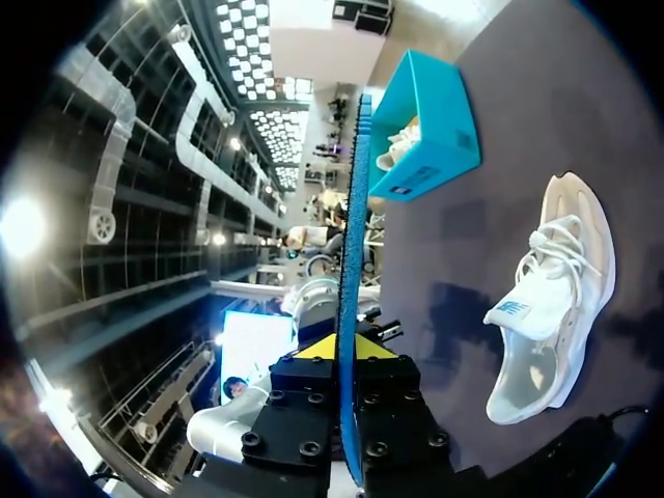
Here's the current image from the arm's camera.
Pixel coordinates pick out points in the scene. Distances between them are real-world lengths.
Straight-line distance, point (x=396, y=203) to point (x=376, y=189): 21.3 cm.
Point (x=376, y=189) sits 59.7 cm from the camera.
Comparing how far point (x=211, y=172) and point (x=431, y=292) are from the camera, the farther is point (x=211, y=172).
